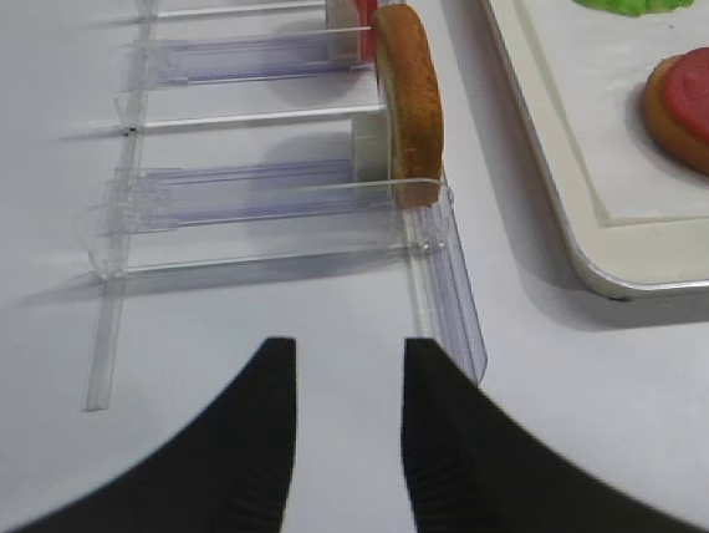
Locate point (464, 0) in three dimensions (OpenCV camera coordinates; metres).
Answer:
(0.079, -0.191, 0.434)

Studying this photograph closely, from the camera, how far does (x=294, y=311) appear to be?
307 millimetres

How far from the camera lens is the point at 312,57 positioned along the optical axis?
0.404m

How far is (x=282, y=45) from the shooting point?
1.348ft

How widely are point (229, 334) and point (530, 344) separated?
14.6cm

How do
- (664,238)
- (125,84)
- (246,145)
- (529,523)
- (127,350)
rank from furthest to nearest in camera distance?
(125,84)
(246,145)
(664,238)
(127,350)
(529,523)

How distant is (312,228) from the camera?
0.333 meters

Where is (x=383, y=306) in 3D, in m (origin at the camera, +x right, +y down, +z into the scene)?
(0.015, 0.020, 0.308)

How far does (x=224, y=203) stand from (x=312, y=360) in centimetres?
10.8

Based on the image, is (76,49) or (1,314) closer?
(1,314)

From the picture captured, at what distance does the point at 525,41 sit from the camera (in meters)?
0.408

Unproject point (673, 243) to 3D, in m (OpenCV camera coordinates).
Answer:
(0.167, -0.012, 0.324)

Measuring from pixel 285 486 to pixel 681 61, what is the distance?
364mm

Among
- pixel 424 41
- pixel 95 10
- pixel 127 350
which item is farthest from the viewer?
pixel 95 10

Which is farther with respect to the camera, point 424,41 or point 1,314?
point 1,314

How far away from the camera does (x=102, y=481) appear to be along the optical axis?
26.6 cm

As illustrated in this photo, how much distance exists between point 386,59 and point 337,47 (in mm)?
124

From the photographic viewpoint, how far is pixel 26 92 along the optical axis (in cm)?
38.9

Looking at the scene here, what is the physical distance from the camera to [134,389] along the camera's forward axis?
28.7 centimetres

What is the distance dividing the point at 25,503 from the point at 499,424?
0.249 meters

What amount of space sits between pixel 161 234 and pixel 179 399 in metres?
0.095

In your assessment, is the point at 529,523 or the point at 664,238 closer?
the point at 529,523

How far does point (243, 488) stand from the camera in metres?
0.069
